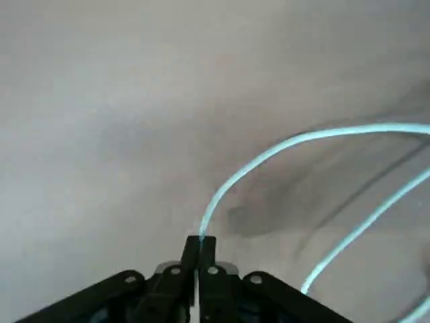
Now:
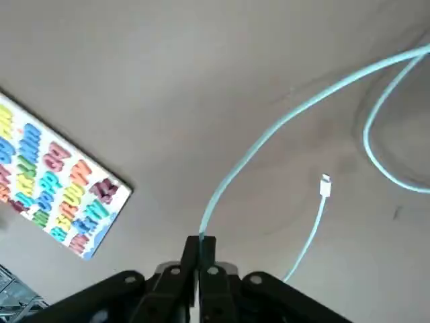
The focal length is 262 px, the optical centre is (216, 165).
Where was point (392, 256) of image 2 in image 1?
out of view
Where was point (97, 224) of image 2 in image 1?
out of view
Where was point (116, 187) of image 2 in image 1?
out of view
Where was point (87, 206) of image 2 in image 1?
out of view
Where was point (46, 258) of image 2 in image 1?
out of view
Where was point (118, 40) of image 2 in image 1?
out of view
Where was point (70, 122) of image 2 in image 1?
out of view
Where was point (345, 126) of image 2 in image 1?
hidden
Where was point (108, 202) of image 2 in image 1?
out of view
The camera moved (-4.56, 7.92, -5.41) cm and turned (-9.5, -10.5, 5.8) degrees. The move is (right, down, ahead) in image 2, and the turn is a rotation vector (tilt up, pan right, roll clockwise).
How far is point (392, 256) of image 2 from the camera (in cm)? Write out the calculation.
Match in image 1: out of view, so can't triangulate
Depth by eye: about 31.0 cm
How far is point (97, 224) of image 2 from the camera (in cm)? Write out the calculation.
Match in image 1: out of view, so can't triangulate
Depth by eye: about 47.8 cm
